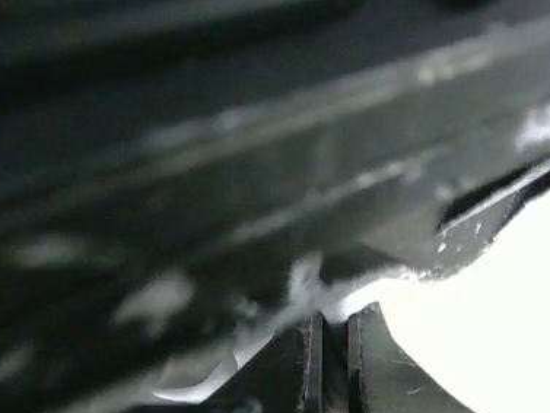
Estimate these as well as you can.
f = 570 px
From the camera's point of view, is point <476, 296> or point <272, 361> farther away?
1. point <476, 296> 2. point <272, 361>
1.

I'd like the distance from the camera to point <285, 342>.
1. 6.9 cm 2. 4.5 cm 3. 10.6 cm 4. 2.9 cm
3.

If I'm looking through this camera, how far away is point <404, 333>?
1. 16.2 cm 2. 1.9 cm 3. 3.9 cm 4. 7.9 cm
1.

